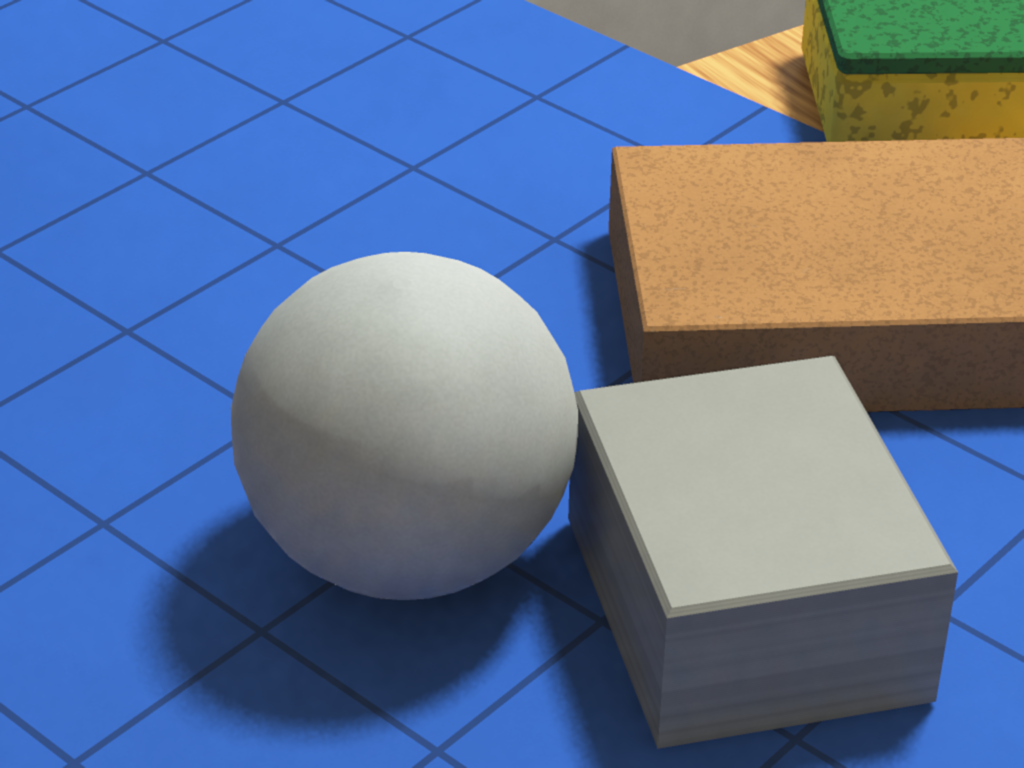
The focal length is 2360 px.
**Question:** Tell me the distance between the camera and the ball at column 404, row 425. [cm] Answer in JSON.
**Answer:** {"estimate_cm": 42.1}

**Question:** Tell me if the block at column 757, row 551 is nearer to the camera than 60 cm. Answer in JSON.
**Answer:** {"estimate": true}

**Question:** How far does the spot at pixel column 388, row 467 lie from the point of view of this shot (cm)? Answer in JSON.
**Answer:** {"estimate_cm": 42.2}

